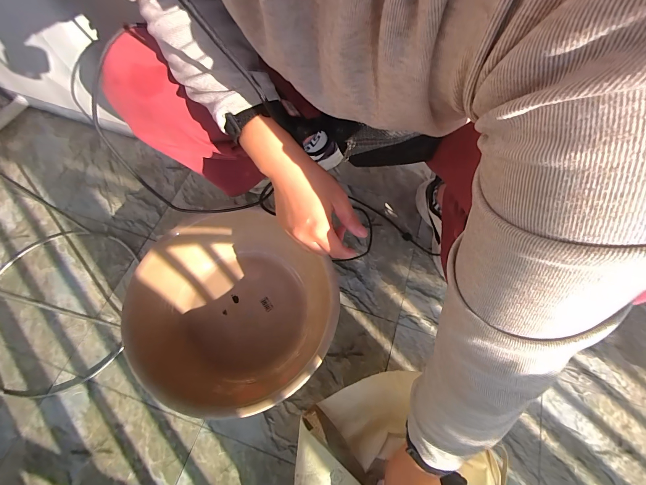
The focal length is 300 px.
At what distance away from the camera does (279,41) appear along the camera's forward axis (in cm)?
22.6

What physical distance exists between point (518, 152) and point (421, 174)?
698mm

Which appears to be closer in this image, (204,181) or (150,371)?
(150,371)

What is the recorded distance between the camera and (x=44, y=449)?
52.4 cm

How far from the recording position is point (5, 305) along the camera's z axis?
61.7cm

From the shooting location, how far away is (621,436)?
555 millimetres

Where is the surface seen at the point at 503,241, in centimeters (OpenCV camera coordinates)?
(10.1, -0.1, 16.9)

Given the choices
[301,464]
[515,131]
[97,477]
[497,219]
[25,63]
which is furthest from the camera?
[25,63]

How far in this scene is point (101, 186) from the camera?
75.2cm

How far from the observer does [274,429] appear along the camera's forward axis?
55.1 centimetres

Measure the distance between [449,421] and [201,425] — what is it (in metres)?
0.46

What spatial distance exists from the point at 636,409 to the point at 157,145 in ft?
3.19

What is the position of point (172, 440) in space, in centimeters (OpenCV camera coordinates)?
(-26.7, 35.2, 53.8)

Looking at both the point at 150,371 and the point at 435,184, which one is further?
the point at 435,184

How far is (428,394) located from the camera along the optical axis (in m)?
0.32

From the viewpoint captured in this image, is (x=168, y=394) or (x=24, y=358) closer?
(x=168, y=394)

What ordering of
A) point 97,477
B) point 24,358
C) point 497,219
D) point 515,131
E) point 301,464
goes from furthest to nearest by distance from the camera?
point 24,358 → point 97,477 → point 301,464 → point 497,219 → point 515,131

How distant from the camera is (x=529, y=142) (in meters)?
0.13

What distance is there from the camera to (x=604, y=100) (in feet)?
0.33

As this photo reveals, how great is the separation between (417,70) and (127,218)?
2.504 feet

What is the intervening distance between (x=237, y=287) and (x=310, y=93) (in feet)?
1.60

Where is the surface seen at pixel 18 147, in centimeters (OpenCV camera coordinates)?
(-79.5, -24.7, 79.0)

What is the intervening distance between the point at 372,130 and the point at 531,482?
64.7cm
